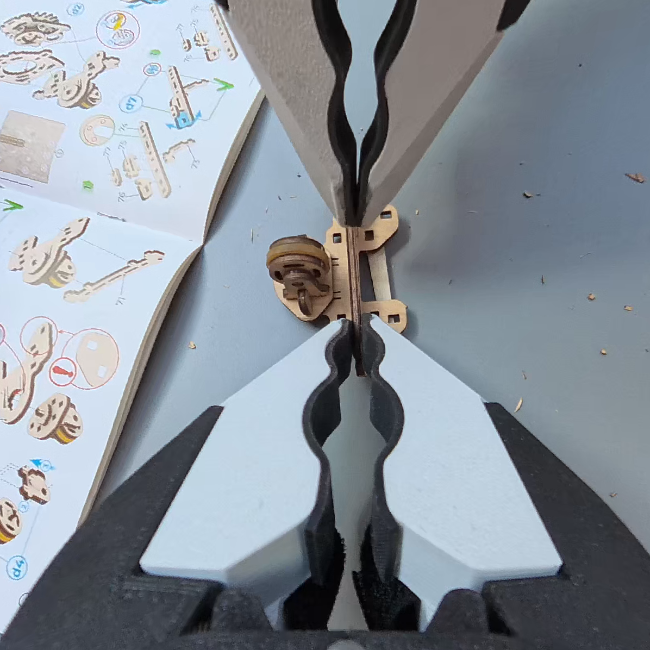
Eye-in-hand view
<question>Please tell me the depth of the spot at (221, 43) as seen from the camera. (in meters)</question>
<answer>The camera is 0.21 meters from the spot at (221, 43).</answer>
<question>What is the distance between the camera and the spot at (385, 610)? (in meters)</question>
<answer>It's roughly 0.13 meters from the lens.</answer>
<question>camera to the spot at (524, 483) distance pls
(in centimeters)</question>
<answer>Looks like 7 centimeters.</answer>
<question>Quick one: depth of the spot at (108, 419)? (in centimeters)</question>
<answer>It's about 16 centimeters away.</answer>
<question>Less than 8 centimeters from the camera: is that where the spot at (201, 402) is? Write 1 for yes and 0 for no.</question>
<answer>0</answer>
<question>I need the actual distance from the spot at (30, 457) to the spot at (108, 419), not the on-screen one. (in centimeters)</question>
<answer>Roughly 3 centimeters.</answer>
